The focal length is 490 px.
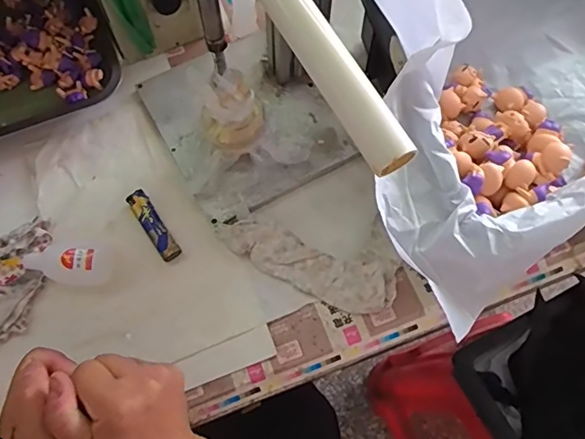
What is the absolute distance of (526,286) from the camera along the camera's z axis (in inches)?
19.18

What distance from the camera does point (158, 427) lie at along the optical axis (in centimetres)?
32.7

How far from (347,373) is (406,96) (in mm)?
815

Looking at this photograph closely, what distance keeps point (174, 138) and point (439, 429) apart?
0.879 m

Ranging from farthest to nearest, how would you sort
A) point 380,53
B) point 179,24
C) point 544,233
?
point 179,24, point 380,53, point 544,233

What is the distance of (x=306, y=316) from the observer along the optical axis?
466mm

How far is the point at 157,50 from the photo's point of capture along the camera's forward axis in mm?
574

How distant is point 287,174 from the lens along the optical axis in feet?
1.677

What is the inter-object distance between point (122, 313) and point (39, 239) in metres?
0.116

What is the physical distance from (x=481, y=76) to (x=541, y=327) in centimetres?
32.2

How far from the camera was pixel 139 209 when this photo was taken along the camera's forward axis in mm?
490

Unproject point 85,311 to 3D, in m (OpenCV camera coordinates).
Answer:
(-0.198, 0.088, 0.456)

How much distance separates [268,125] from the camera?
1.713 ft

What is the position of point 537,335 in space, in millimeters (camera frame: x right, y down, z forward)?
(309, 146, 624)

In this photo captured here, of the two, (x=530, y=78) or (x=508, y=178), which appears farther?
(x=530, y=78)

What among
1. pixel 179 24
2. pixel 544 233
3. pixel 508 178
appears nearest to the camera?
pixel 544 233

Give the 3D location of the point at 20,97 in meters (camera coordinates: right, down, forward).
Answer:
(-0.310, -0.139, 0.546)

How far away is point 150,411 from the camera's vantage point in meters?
0.322

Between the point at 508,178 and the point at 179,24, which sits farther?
the point at 179,24

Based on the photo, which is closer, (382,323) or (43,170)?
(382,323)

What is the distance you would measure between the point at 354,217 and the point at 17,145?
374 millimetres

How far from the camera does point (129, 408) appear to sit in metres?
0.315

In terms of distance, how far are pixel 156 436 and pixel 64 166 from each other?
322 millimetres
